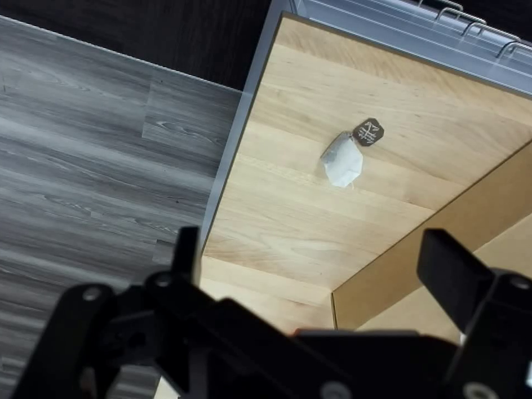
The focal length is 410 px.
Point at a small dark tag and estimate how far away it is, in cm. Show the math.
Pixel: (368, 132)
Edge pixels: (357, 141), (379, 124)
Size in pixels = √((379 - 357)² + (141 - 124)²) = 28 px
Physical size ≈ 2.9 cm
Depth = focal length · physical size / size in pixels = 410 · 2.9 / 28 = 42.5 cm
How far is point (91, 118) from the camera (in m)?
1.400
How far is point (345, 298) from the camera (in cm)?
54.9
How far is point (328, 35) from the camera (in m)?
0.386
